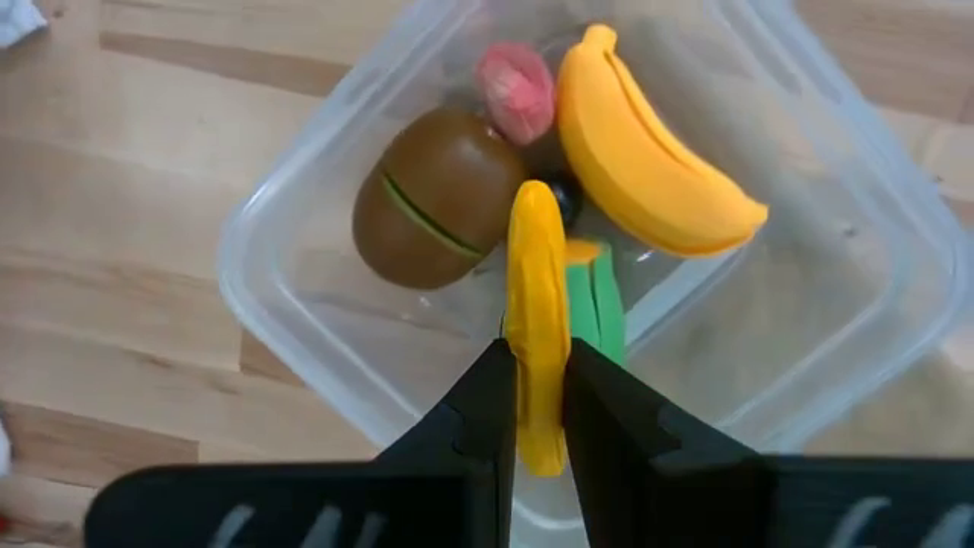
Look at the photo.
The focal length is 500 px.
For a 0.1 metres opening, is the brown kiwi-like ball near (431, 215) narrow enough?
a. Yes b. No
a

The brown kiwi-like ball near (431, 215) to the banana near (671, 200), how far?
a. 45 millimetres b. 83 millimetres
b

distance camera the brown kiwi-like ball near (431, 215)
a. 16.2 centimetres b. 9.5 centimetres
a

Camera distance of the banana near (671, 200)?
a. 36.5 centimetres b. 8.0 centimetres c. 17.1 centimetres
c

